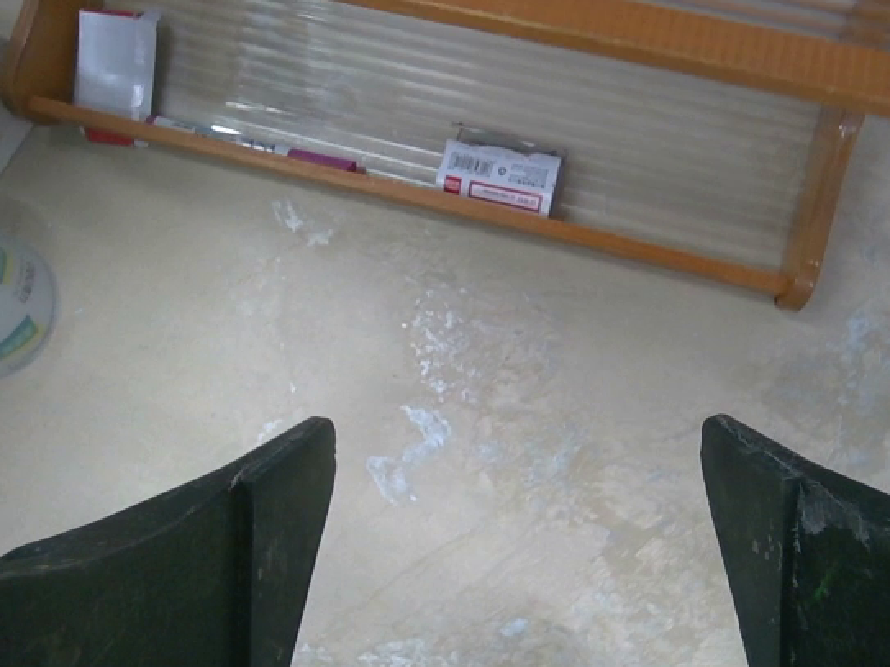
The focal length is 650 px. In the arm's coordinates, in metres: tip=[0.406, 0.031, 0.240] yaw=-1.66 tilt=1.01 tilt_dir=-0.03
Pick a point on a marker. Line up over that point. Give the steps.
Marker: pixel (218, 133)
Where the gripper would land: (558, 432)
Gap right in the image ≈ -0.214 m
Gap up in the image ≈ 0.190 m
Image right, in the arm's axes = (cos(yaw), sin(yaw)) = (cos(-1.66), sin(-1.66)) = (-0.089, -0.996)
Image up, in the arm's axes = (-sin(yaw), cos(yaw)) = (0.996, -0.089)
Move = gap right × image right + gap up × image up = -0.214 × (-0.089, -0.996) + 0.190 × (0.996, -0.089) = (0.208, 0.196) m
New position = tip + move = (0.406, 0.031) + (0.208, 0.196) = (0.614, 0.227) m
Length of the move = √(0.208² + 0.196²) = 0.286 m
Lined up before the move (within 0.02 m)? 0.286 ≥ 0.02, so no
